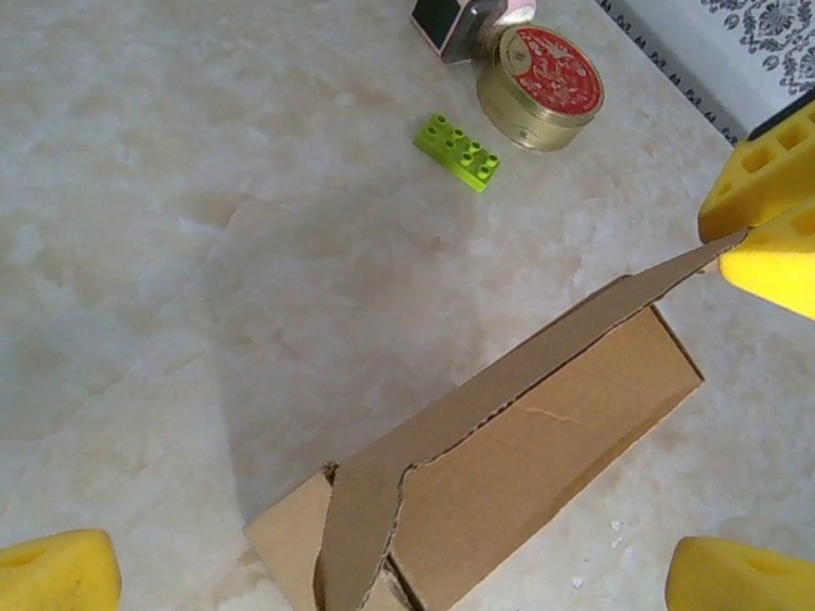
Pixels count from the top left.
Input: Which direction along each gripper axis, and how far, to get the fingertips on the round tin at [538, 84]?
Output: The gripper should go 11.3 cm to the right, 5.9 cm up and 43.0 cm forward.
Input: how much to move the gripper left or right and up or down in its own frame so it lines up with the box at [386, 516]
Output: The alignment correction needed for the box at [386, 516] in the gripper's frame is 0.1 cm to the left and 2.5 cm down.
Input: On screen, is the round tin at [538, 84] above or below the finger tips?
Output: In the photo, the round tin at [538, 84] is above the finger tips.
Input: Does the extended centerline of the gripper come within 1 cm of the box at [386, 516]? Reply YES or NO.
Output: NO
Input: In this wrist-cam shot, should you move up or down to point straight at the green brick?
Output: Should be up.
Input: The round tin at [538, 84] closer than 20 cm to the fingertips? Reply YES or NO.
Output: NO
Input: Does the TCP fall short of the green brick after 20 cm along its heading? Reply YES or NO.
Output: YES
